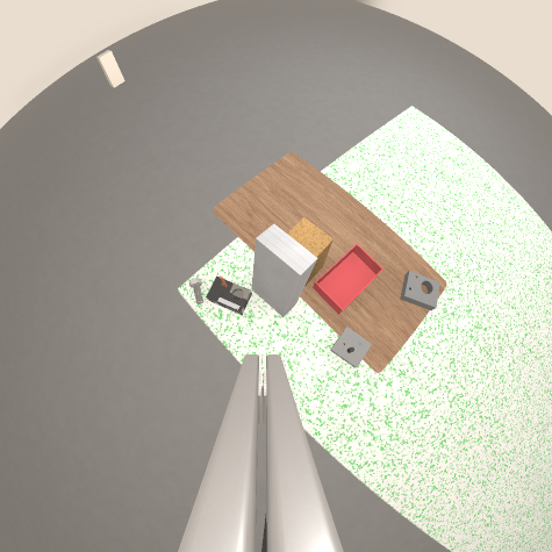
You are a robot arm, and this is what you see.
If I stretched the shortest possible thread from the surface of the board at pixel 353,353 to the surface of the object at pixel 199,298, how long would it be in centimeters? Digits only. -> 28
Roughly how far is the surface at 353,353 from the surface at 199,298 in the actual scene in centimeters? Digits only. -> 33
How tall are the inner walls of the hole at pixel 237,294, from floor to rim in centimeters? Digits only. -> 1
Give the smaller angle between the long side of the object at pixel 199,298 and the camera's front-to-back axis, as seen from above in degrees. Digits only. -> 16
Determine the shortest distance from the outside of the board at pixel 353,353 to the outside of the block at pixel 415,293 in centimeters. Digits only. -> 12
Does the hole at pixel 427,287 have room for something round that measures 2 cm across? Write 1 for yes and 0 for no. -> 1
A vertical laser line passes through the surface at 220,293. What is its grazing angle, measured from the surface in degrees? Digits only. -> 89
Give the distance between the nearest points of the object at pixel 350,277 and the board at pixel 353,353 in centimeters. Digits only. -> 3
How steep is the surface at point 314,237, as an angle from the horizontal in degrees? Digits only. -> 0
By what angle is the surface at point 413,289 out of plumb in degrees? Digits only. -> 88
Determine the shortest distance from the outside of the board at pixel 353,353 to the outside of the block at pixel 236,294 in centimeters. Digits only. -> 19
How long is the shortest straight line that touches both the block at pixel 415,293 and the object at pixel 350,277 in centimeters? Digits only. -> 6
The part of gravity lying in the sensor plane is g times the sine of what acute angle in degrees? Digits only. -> 20
